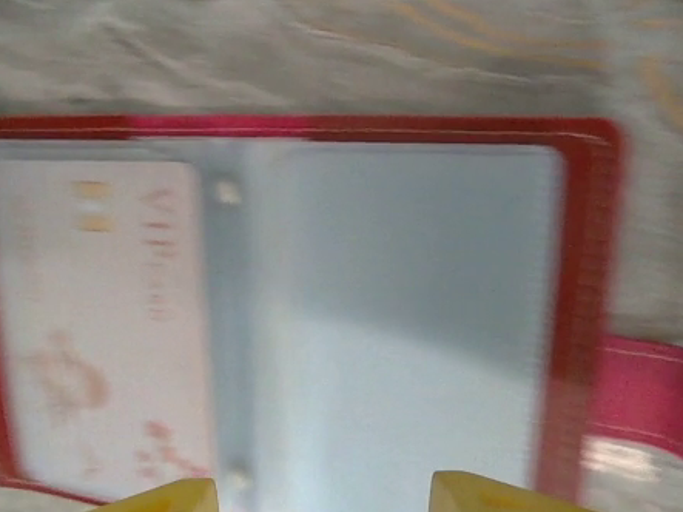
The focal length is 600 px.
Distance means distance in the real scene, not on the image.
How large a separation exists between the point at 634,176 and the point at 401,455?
74 millimetres

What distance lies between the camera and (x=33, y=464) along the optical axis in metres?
0.17

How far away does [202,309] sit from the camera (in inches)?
5.40

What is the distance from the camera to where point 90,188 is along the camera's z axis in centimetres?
14.4

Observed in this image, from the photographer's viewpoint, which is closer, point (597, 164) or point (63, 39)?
point (597, 164)

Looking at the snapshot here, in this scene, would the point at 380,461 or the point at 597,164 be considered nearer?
the point at 597,164

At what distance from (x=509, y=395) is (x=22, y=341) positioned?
0.424 feet

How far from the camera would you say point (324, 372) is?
13.2 centimetres

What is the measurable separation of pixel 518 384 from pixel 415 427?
0.077 feet

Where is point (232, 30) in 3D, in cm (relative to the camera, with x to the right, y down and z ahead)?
(-2.3, -4.7, 12.7)

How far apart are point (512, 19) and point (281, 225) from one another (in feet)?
0.20

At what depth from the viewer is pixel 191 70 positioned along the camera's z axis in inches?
5.16

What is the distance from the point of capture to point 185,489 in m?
0.08

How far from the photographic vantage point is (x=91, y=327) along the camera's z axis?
6.07 inches

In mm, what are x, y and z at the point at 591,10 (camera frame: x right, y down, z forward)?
(44, -43, 108)

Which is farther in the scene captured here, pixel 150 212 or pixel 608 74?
pixel 150 212

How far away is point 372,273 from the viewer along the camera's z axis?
12.5 centimetres

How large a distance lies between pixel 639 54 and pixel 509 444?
79 mm

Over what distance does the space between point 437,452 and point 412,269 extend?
0.04 m

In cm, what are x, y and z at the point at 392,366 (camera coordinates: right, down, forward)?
(1.1, 2.3, 12.7)

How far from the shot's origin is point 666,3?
104 millimetres
